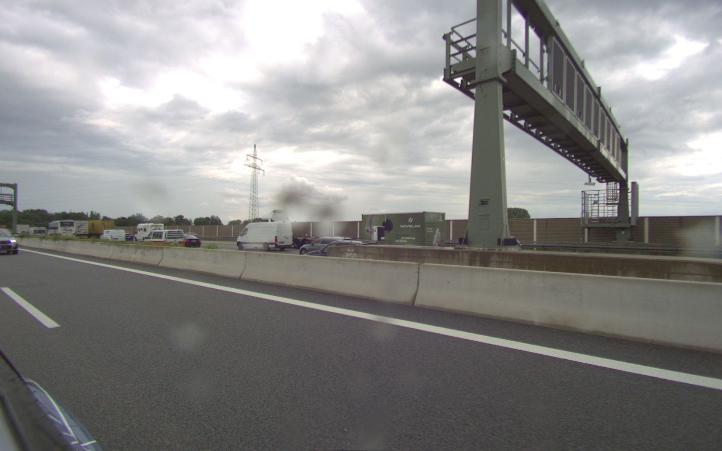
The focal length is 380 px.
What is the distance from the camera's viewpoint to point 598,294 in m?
5.27

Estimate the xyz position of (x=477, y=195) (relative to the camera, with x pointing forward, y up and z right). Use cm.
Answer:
(863, 65, 281)

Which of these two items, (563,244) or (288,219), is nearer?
(563,244)

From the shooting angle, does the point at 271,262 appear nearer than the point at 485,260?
No

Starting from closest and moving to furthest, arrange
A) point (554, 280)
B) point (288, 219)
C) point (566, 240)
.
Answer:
point (554, 280)
point (566, 240)
point (288, 219)

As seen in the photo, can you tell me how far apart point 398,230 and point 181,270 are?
10.9m

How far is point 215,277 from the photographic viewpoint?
11.8m

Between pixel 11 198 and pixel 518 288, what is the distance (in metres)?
71.5

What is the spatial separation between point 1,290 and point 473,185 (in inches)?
474

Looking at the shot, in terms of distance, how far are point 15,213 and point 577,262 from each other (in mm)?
72621

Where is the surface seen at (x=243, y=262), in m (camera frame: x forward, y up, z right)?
(11.22, -1.12, -3.34)

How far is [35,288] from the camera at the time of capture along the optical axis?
9.82 m

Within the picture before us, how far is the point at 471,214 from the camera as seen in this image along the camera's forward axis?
8750 millimetres

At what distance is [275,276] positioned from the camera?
32.8 feet

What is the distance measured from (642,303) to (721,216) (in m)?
30.0

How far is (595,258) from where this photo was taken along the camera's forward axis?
6628 mm

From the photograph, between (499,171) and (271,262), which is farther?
(271,262)

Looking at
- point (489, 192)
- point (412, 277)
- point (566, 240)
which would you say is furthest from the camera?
point (566, 240)

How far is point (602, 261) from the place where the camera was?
21.5 ft

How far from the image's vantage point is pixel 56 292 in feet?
29.7

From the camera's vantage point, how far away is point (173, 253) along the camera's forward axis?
14439 mm

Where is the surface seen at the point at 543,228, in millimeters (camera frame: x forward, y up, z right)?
(33301, -384, 16692)

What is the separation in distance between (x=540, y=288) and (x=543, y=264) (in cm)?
160
